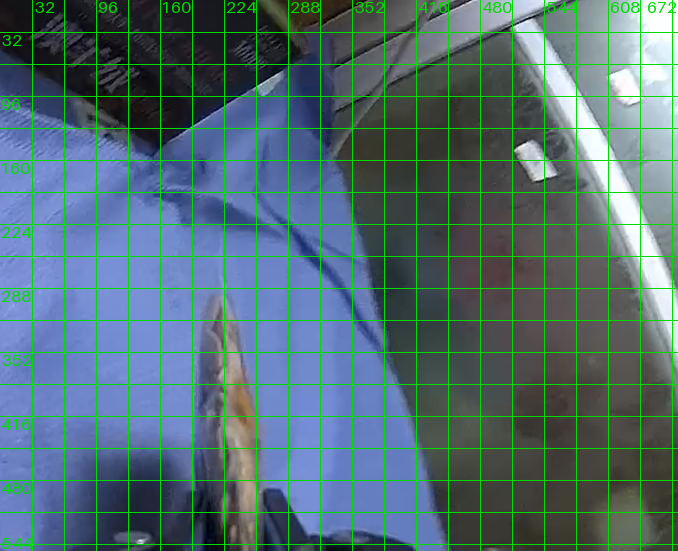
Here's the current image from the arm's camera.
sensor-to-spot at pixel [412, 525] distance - 410 millimetres
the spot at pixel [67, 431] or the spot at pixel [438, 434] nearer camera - The spot at pixel [67, 431]
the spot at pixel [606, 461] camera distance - 541 millimetres
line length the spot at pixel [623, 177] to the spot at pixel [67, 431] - 537 millimetres
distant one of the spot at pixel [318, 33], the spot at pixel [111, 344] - The spot at pixel [318, 33]
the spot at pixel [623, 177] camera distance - 567 millimetres
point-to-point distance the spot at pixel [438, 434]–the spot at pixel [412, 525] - 189 millimetres
